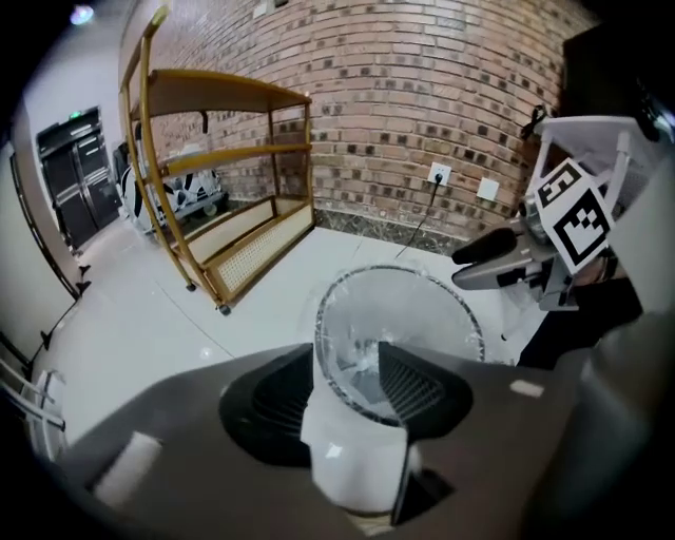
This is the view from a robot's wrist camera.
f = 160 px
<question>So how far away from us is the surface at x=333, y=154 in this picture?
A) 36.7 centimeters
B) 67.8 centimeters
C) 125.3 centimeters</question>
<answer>B</answer>
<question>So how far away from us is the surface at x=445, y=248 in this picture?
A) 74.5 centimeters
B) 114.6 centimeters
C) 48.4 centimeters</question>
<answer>A</answer>
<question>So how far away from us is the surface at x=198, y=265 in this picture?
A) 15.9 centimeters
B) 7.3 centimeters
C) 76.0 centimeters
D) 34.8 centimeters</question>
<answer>D</answer>
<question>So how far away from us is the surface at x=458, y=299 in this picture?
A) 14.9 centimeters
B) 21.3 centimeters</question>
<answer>B</answer>
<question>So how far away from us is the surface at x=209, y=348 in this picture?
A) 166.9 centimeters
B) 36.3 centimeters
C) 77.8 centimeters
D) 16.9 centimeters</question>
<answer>B</answer>
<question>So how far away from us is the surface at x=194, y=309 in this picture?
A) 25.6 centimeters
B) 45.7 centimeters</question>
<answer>B</answer>
